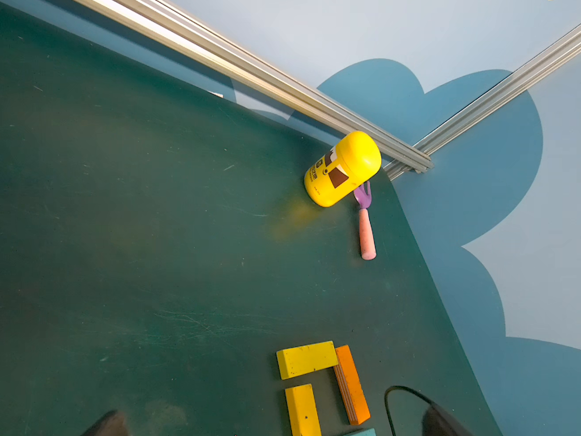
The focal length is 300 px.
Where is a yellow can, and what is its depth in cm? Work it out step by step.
Location: (351, 163)
Edges: (328, 152), (357, 187)
Apparent span = √((357 - 328)² + (187 - 152)²) = 45 px
Real span ≈ 6.5 cm
Depth = focal length × real span / apparent span = 300 × 6.5 / 45 = 43.3 cm
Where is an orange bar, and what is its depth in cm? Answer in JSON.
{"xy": [345, 369], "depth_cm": 37.2}
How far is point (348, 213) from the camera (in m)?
0.55
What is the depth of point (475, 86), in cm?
60.1
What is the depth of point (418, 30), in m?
0.46
